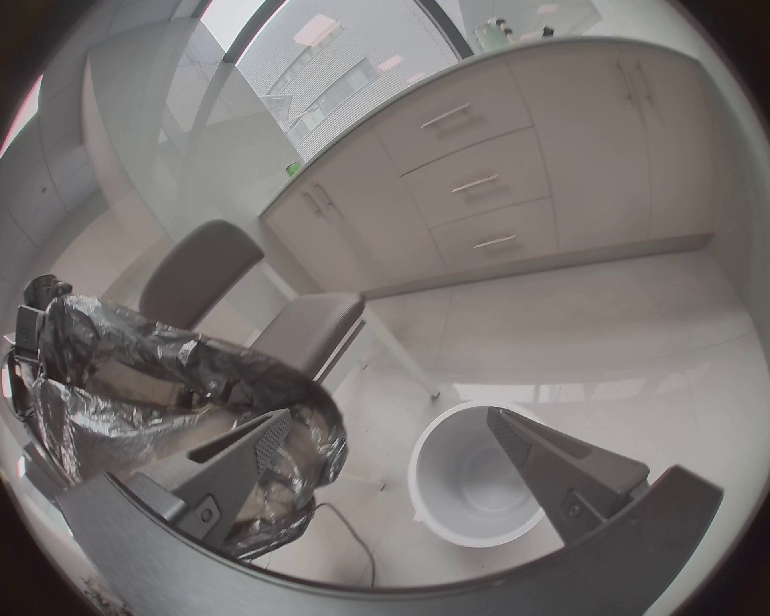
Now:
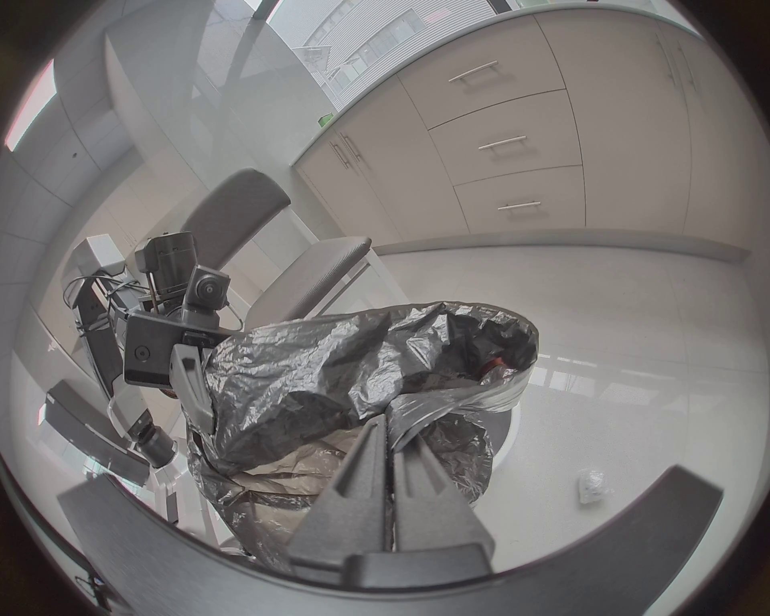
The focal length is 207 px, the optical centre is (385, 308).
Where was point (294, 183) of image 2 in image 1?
[264, 234]
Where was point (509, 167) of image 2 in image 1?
[483, 206]
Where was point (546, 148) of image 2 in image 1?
[517, 184]
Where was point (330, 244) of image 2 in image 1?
[315, 301]
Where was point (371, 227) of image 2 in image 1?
[347, 275]
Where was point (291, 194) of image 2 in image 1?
[263, 246]
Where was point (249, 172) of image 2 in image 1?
[219, 223]
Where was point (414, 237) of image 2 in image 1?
[391, 281]
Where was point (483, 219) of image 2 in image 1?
[460, 257]
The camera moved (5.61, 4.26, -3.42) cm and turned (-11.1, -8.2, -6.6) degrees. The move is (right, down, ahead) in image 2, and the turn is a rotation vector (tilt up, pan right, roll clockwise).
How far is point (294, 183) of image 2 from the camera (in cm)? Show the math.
Same point in image 1: (264, 234)
Lens distortion: too large to triangulate
Estimated depth ≈ 102.0 cm
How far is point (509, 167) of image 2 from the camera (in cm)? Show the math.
Same point in image 1: (483, 206)
Lens distortion: too large to triangulate
Estimated depth ≈ 52.5 cm
